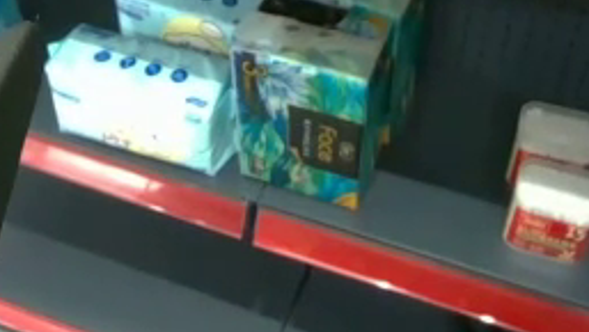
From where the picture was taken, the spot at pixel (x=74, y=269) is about 110.5 centimetres away.
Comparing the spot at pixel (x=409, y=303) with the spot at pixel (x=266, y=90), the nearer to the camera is the spot at pixel (x=266, y=90).
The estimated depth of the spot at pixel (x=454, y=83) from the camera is 89.4 centimetres.
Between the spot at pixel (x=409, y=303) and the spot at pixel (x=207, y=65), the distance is 51.7 centimetres.
